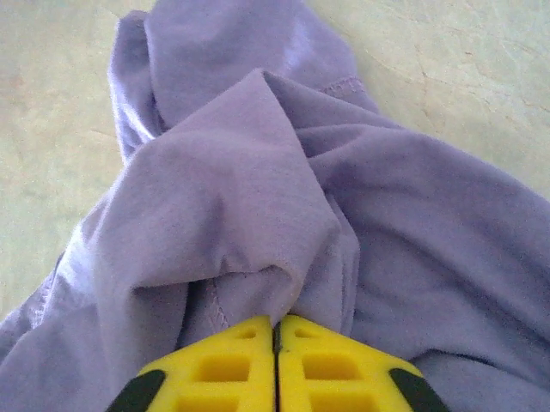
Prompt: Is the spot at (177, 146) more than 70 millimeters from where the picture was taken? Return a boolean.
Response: True

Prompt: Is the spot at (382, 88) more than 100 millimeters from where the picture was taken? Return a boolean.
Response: True

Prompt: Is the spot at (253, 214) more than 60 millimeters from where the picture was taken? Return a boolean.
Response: True

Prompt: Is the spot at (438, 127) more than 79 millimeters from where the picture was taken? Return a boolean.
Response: True

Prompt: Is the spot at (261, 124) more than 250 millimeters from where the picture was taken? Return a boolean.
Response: False

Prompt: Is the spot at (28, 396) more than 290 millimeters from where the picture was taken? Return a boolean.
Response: False

